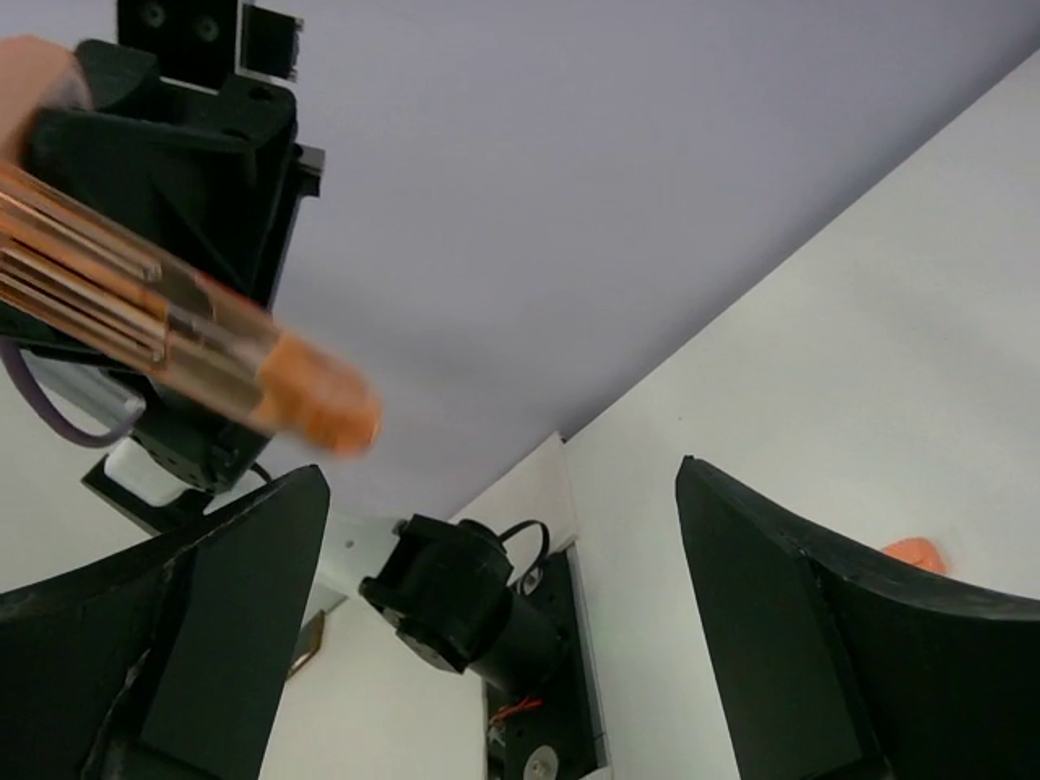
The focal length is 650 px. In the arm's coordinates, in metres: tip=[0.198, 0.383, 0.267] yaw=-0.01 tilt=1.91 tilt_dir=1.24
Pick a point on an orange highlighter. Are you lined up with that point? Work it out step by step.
Orange highlighter: pixel (77, 272)
Going straight down, the gripper lands at: (500, 477)
Error right in the image ≈ -0.028 m
Error up in the image ≈ -0.004 m
Image right, in the arm's axes = (cos(yaw), sin(yaw)) = (cos(-0.01), sin(-0.01)) = (1.000, -0.010)
Image up, in the arm's axes = (-sin(yaw), cos(yaw)) = (0.010, 1.000)
Move = error right × image right + error up × image up = -0.028 × (1.000, -0.010) + (-0.004) × (0.010, 1.000) = (-0.028, -0.004) m
New position = tip + move = (0.198, 0.383) + (-0.028, -0.004) = (0.170, 0.379) m
Distance to move = √((-0.028)² + (-0.004)²) = 0.028 m
Lined up (within 0.02 m)? 0.028 ≥ 0.02, so no
